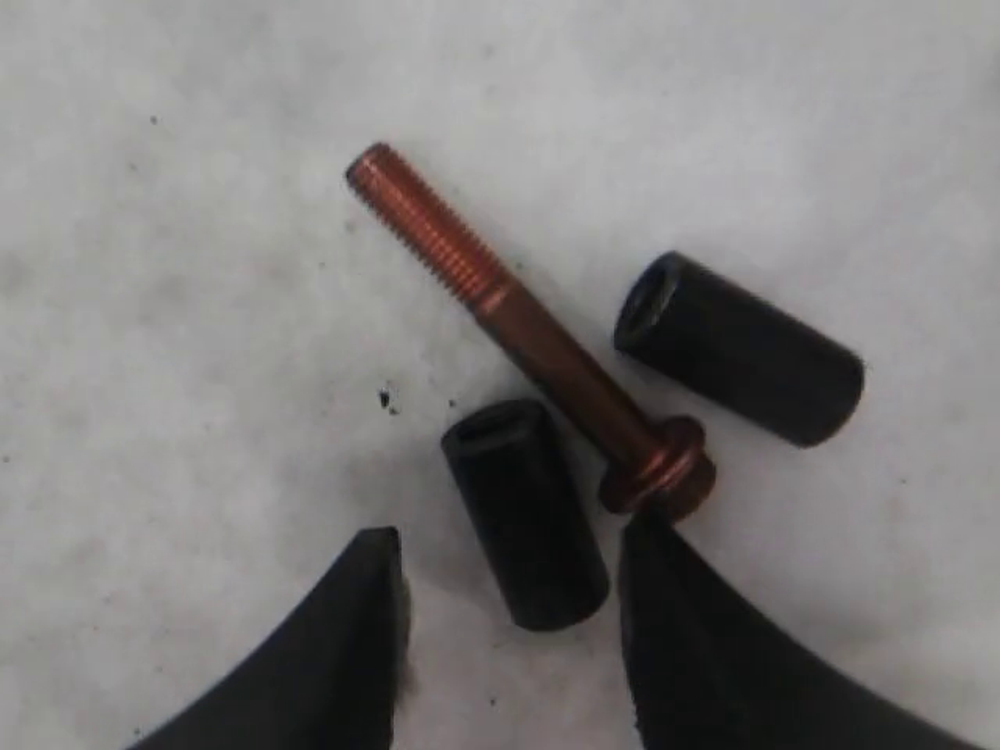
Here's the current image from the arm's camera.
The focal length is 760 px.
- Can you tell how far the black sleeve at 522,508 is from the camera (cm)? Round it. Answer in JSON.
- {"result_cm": 11}
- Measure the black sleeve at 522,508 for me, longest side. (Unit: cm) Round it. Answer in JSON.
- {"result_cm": 3}
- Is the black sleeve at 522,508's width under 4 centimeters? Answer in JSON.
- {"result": true}
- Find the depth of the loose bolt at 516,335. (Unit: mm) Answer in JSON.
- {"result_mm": 106}
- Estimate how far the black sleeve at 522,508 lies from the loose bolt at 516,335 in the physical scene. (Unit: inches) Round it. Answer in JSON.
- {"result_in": 1}
